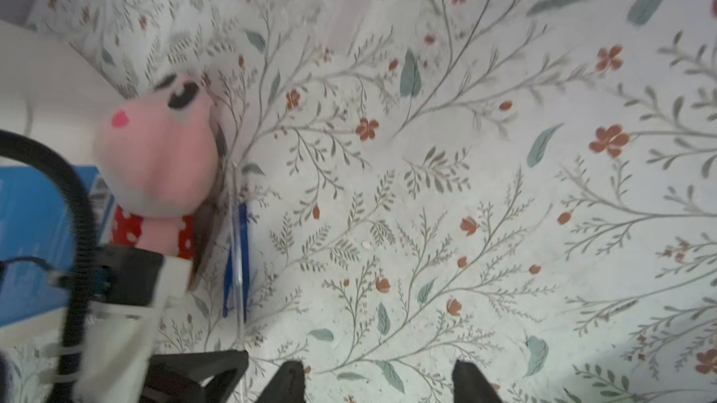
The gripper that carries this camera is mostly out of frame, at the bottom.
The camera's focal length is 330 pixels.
Give the up/down error between the gripper's forward axis and the pink plush doll seen at x=154, y=143, measured in the wrist camera view. (Unit: metres)
Answer:
Go 0.004 m up.
Which direction and how far sideways to align the fingertips with the pink plush doll seen at x=154, y=143, in metres?
Answer:
Estimate: 0.167 m to the left.
Does the TCP fall short of the pink plush doll seen at x=154, y=143 after 0.3 m along its heading? (Y/N)
Answer:
N
